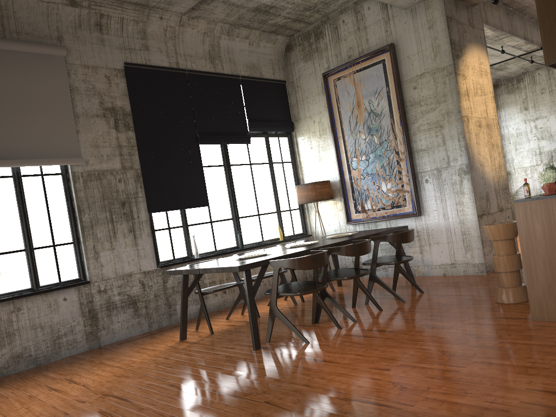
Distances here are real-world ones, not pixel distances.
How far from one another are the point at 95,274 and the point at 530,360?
585 cm

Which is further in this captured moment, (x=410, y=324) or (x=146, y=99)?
(x=146, y=99)

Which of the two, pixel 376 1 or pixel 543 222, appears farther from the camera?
pixel 376 1

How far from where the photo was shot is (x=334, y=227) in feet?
33.2

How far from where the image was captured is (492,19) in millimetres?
10016

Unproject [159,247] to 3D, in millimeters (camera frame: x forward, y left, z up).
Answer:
(8123, 2002, -393)

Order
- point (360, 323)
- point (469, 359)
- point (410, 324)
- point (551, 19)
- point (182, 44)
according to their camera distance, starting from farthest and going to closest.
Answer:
point (182, 44) > point (360, 323) > point (410, 324) > point (551, 19) > point (469, 359)

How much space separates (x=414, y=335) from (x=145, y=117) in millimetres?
5589

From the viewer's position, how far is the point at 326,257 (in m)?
5.78

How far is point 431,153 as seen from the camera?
8361 mm

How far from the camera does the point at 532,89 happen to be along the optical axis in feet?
56.5

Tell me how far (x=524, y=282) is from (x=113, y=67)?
7098 mm

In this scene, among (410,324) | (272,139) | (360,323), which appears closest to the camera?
(410,324)

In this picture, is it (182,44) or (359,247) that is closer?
(359,247)

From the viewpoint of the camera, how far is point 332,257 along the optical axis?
1000 cm

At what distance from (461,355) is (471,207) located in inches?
168

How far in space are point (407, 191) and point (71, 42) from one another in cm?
607

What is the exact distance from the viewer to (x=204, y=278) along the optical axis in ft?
28.1

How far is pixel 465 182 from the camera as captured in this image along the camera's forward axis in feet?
26.2

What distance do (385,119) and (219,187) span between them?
3.34 metres

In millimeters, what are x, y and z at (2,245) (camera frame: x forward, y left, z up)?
(6511, 3728, -293)

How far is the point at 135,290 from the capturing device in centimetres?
764

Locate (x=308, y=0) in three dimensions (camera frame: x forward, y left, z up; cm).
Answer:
(872, -55, 405)
